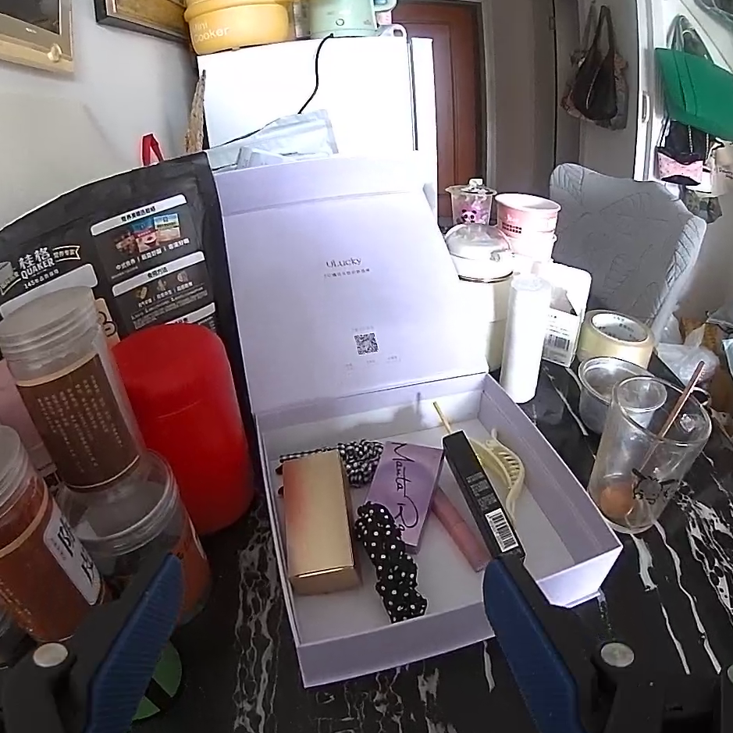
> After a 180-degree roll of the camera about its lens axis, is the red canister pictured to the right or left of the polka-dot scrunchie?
right
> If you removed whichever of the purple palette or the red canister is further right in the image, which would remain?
the red canister
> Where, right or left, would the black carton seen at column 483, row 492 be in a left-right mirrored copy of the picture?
left
